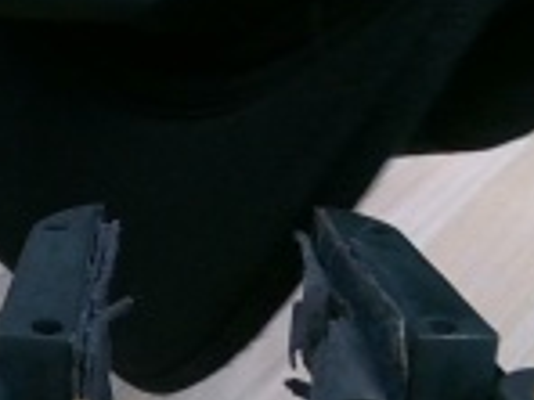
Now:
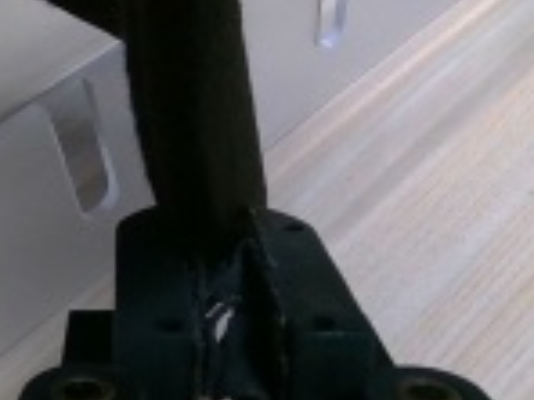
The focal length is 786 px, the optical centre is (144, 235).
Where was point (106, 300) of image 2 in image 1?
out of view
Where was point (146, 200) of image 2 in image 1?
out of view
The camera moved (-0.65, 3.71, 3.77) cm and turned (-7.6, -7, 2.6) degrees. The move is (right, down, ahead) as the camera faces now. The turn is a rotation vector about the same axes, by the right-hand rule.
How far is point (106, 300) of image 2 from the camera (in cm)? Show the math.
Same point in image 1: out of view, so can't triangulate
Estimated depth ≈ 19.9 cm
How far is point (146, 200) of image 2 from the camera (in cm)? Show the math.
Same point in image 1: out of view, so can't triangulate
Estimated depth ≈ 18.8 cm
